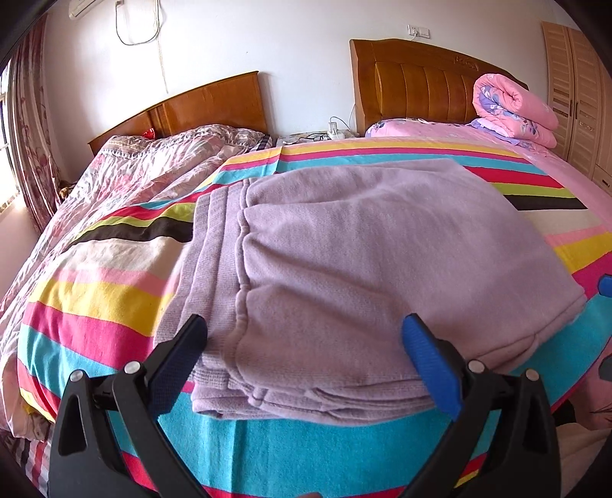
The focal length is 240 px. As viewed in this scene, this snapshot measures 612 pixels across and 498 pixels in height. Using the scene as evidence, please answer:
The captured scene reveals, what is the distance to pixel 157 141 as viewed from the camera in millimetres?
1224

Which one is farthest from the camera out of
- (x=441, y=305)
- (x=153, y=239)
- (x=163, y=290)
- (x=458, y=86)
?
(x=458, y=86)

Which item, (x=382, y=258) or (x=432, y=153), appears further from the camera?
(x=432, y=153)

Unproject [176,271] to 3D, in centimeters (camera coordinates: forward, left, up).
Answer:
(22.6, 13.7, -2.2)

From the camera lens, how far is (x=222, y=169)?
443mm

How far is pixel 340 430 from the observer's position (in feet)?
0.349

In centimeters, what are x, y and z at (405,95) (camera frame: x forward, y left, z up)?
(118.2, -65.2, 100.1)

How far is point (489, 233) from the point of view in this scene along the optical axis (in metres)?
0.147

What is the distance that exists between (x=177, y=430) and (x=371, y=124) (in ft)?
5.331

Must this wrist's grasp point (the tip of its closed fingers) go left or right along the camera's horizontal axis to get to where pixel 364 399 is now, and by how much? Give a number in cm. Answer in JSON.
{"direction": "right", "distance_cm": 2.6}

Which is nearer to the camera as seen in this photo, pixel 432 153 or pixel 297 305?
pixel 297 305

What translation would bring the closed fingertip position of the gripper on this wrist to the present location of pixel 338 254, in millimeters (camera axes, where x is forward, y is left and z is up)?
(16, -21, 32)

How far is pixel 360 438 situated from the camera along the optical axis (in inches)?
3.96

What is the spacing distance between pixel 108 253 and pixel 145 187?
689mm

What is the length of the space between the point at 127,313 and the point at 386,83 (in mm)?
1627

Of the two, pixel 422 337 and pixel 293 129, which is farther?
pixel 293 129

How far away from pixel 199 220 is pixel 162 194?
736 mm

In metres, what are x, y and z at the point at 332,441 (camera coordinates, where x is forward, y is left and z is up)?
(0.102, -0.016, -0.109)

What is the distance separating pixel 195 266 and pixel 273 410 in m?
0.108

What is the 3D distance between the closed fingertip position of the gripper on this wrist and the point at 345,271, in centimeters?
3.4

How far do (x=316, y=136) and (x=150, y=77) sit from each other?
4.328 feet

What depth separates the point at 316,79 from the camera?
1258mm

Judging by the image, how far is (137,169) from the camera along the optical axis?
3.599 ft

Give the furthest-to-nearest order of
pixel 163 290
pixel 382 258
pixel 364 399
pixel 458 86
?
pixel 458 86
pixel 163 290
pixel 382 258
pixel 364 399

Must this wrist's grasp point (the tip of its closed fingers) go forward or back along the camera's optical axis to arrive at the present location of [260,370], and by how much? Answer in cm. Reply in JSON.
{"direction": "back", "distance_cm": 4.0}

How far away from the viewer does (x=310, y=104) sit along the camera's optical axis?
1.375m

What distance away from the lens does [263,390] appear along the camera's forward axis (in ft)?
0.308
